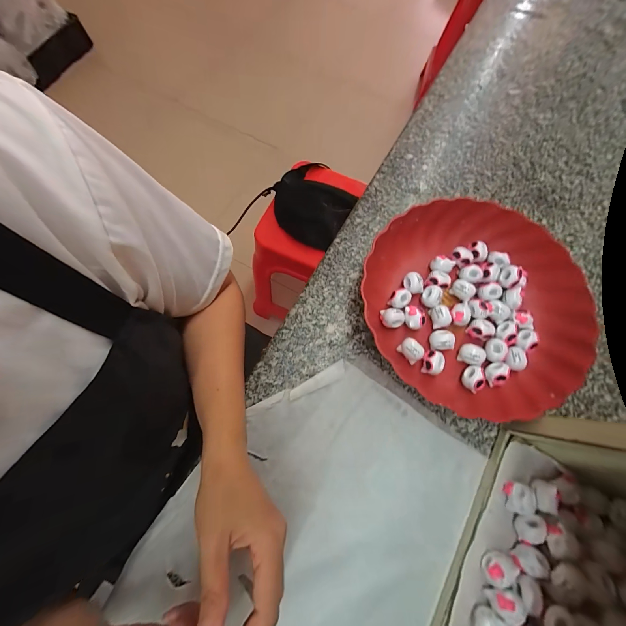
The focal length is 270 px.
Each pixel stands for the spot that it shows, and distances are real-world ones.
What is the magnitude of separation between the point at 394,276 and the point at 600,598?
318 millimetres

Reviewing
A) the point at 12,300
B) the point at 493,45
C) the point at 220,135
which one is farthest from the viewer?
the point at 220,135

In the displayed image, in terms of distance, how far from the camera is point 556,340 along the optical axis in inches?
11.72

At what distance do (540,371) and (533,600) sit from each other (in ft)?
0.643

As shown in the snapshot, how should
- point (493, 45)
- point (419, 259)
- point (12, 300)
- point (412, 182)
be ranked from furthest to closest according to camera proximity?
1. point (493, 45)
2. point (412, 182)
3. point (419, 259)
4. point (12, 300)

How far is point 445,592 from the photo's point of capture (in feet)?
0.778

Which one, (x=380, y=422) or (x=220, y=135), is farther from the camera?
(x=220, y=135)

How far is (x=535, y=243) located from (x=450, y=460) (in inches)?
10.57

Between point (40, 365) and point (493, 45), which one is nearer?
point (40, 365)

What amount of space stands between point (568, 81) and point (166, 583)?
2.906ft

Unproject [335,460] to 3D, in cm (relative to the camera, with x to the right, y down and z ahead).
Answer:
(2.2, 14.7, 27.0)

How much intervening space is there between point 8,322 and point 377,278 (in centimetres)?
30.0

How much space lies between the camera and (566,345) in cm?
28.9

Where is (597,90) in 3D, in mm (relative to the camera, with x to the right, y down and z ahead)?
(484, -379, 460)

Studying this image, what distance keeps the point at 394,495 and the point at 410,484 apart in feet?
0.061

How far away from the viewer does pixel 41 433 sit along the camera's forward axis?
158 mm

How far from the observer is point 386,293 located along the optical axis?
0.328m

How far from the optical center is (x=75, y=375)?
159mm

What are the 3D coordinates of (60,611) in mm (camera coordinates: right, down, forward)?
(-199, 235, 213)

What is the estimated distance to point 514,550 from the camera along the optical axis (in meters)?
0.240

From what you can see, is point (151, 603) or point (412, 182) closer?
point (151, 603)

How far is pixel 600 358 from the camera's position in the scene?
1.053 ft

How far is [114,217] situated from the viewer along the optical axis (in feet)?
0.466
